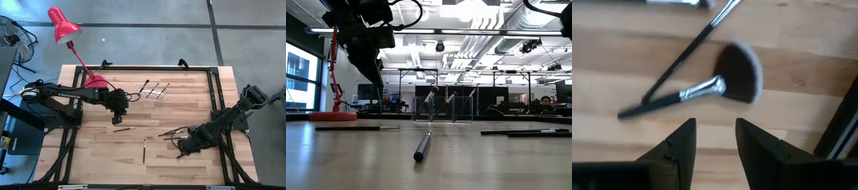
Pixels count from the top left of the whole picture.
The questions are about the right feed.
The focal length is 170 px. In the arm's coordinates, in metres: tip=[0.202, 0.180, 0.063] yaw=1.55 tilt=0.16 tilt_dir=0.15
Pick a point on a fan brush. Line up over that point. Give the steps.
Fan brush: pixel (688, 95)
Spot straight below the gripper: (710, 79)
Gap right in the image ~ -0.022 m
Gap up in the image ~ -0.014 m
Image right, in the arm's axes = (cos(yaw), sin(yaw)) = (cos(1.55), sin(1.55)) = (0.021, 1.000)
Image up, in the arm's axes = (-sin(yaw), cos(yaw)) = (-1.000, 0.021)
Move = gap right * image right + gap up * image up = -0.022 * (0.021, 1.000) + (-0.014) * (-1.000, 0.021) = (0.014, -0.022) m
Goal = tip + move = (0.202, 0.180) + (0.014, -0.022) = (0.216, 0.158) m
Length of the move = sqrt(0.014**2 + (-0.022)**2) = 0.026 m
Lined up already (within 0.02 m)? 0.026 >= 0.02, so no
